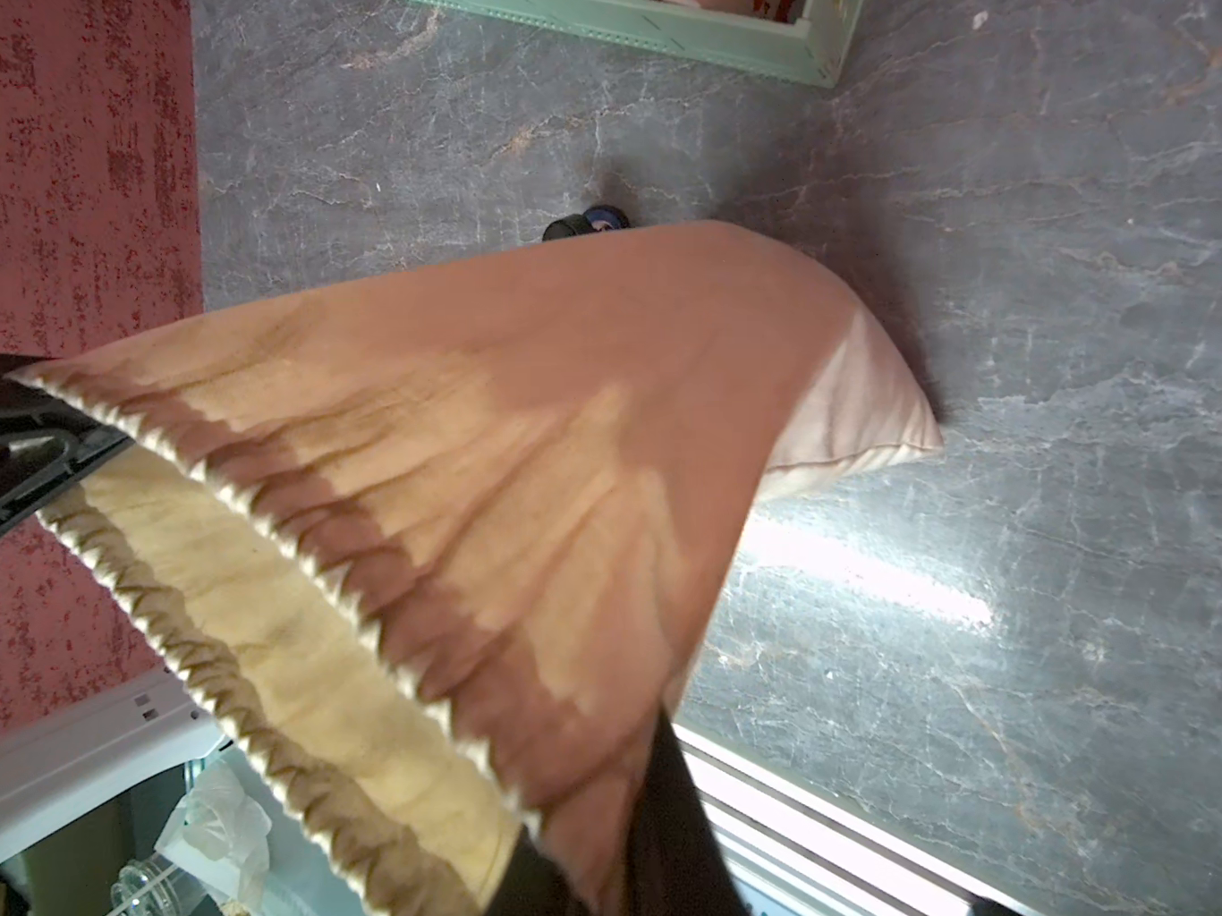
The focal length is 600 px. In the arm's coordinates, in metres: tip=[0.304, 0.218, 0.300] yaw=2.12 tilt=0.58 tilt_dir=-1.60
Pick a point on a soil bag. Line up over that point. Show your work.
Soil bag: at (280, 626)
Going straight down, the gripper lands at: (855, 403)
Offset right in the image ≈ -0.085 m
Offset up in the image ≈ -0.009 m
Image right, in the arm's axes = (cos(yaw), sin(yaw)) = (cos(2.12), sin(2.12)) = (-0.522, 0.853)
Image up, in the arm's axes = (-sin(yaw), cos(yaw)) = (-0.853, -0.522)
Move = offset right × image right + offset up × image up = -0.085 × (-0.522, 0.853) + (-0.009) × (-0.853, -0.522) = (0.052, -0.068) m
Goal = tip + move = (0.304, 0.218) + (0.052, -0.068) = (0.356, 0.150) m
Length of the move = √(0.052² + (-0.068)²) = 0.086 m
Lined up already (within 0.02 m)? 0.086 ≥ 0.02, so no
